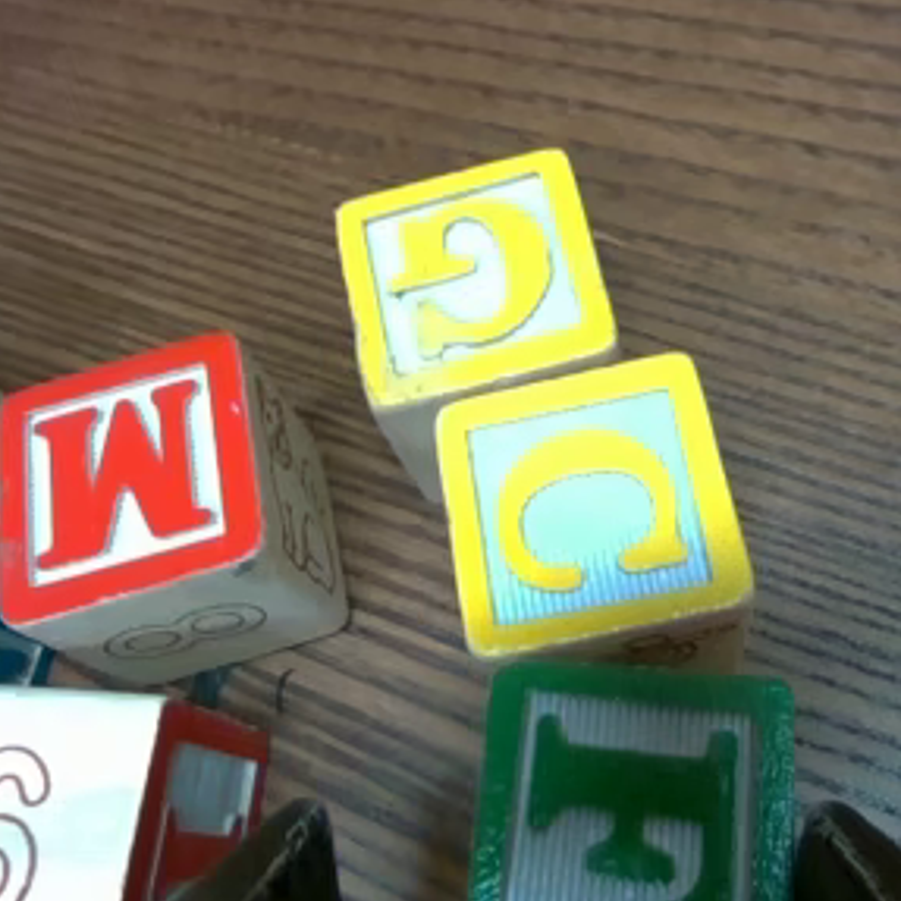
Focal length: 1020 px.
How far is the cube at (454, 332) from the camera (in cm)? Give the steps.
Physical size ≈ 2.9 cm
Endpoints: (360, 357), (603, 293)
Size in the image = sqrt((603 - 360)^2 + (357 - 293)^2) = 251 px
Distance from the camera = focal length * physical size / size in the image = 1020 * 2.9 / 251 = 11.8 cm
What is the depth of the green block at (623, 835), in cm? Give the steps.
Physical size ≈ 2.9 cm
Endpoints: (478, 824), (791, 848)
Size in the image = sqrt((791 - 478)^2 + (848 - 824)^2) = 314 px
Distance from the camera = focal length * physical size / size in the image = 1020 * 2.9 / 314 = 9.4 cm
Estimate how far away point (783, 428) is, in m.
0.141
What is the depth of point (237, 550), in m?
0.110
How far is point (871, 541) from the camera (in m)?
0.134
